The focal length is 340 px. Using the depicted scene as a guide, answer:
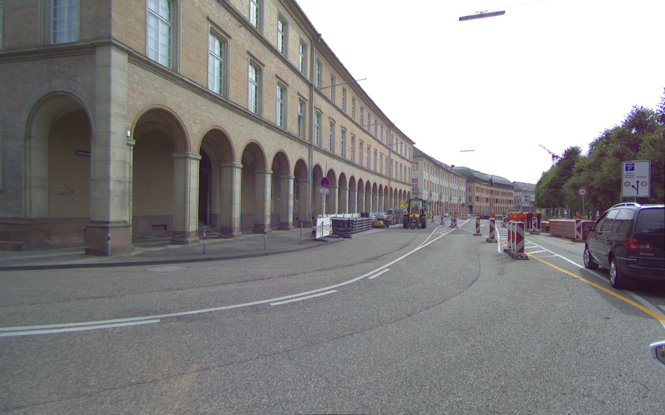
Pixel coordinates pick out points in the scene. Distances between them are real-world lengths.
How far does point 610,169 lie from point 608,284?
1176 inches

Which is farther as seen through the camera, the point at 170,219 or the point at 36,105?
the point at 170,219

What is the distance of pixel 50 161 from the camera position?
11.3m

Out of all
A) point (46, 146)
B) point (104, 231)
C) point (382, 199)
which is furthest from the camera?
point (382, 199)

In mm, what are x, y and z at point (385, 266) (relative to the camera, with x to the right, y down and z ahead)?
(1380, 1479, 9273)

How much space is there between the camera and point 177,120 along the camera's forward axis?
12.5 m

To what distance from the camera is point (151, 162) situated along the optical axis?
1528 cm

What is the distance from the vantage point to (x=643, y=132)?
97.6 ft

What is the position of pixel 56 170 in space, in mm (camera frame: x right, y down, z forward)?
(-9385, -1287, 11504)

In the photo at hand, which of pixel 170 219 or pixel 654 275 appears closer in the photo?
pixel 654 275

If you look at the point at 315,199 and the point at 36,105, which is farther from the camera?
the point at 315,199

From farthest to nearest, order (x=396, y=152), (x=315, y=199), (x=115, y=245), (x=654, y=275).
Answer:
(x=396, y=152), (x=315, y=199), (x=115, y=245), (x=654, y=275)

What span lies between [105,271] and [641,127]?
131ft

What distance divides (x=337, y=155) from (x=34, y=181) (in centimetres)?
2259

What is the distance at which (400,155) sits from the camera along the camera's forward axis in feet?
192

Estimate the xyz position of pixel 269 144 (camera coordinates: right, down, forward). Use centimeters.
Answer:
(-366, -356, 1921)

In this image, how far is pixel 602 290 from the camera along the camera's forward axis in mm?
6693

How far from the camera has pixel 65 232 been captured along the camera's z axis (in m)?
11.8

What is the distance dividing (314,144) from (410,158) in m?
55.0

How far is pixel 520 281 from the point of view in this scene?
292 inches

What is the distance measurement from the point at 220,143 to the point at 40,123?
6356mm

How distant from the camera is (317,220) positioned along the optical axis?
16.7 m

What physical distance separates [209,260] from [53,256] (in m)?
4.02
